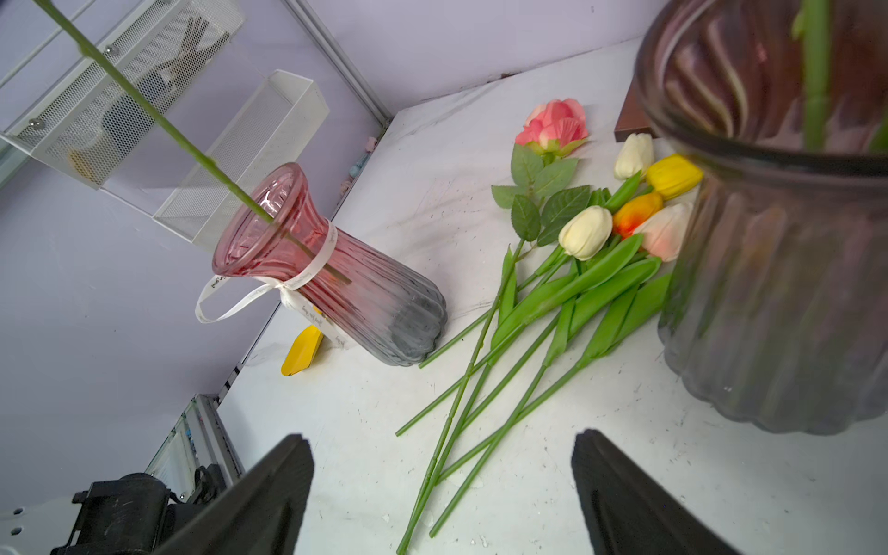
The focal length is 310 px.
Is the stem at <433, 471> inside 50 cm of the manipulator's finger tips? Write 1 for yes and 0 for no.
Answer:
1
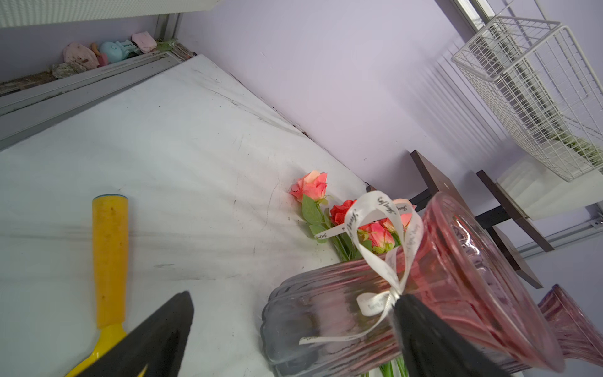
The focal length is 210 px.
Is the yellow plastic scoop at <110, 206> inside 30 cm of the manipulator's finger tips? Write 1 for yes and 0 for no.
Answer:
1
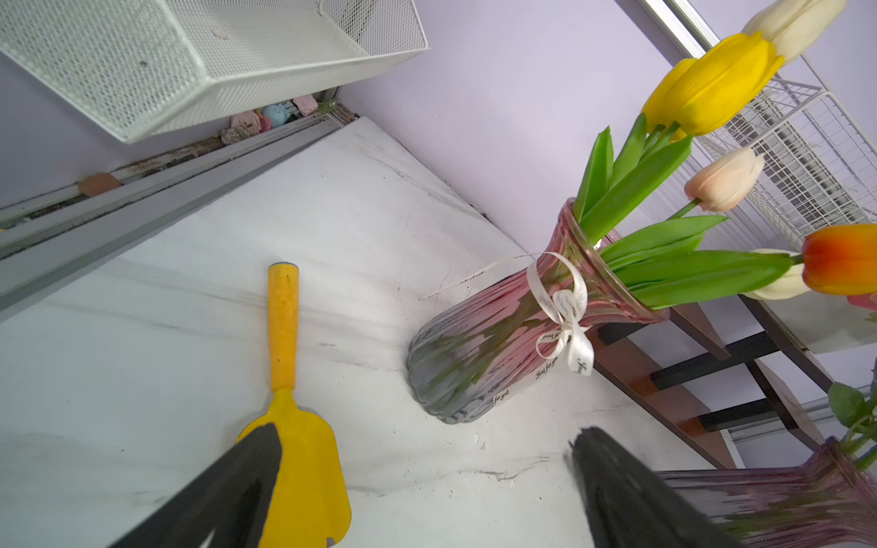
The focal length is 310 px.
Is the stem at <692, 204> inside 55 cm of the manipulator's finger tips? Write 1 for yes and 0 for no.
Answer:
1
